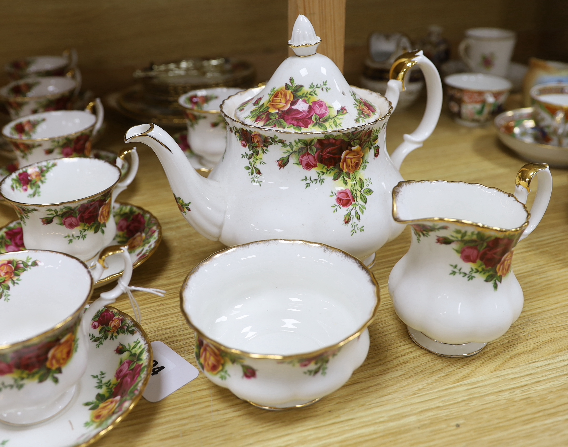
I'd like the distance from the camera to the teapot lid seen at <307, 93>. 57.2 cm
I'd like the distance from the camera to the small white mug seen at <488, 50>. 97.8 cm
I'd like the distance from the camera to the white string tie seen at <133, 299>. 54.6 cm
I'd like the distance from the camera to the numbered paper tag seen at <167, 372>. 53.8 cm
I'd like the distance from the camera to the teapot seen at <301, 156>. 56.0 cm
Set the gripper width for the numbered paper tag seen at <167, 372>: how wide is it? 3.6 cm
